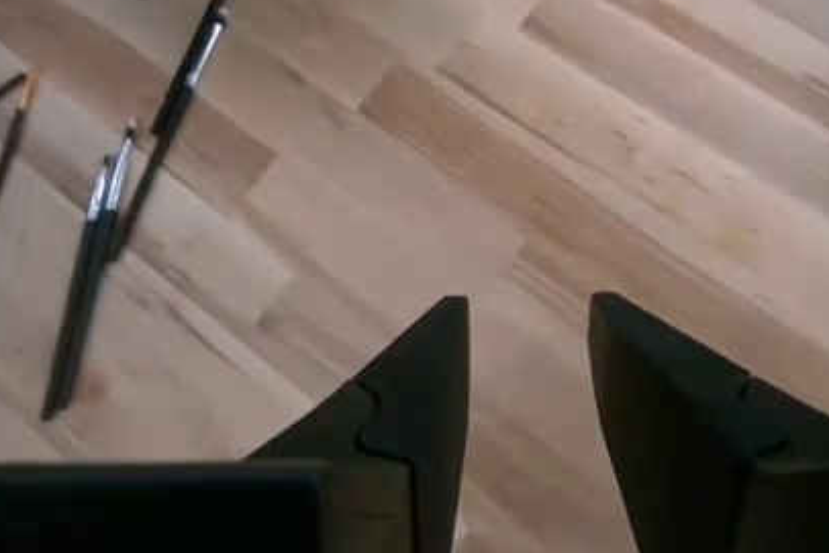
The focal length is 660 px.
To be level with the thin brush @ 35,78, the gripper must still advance 288 millimeters.
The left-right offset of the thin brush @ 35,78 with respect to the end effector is 268 millimeters left.
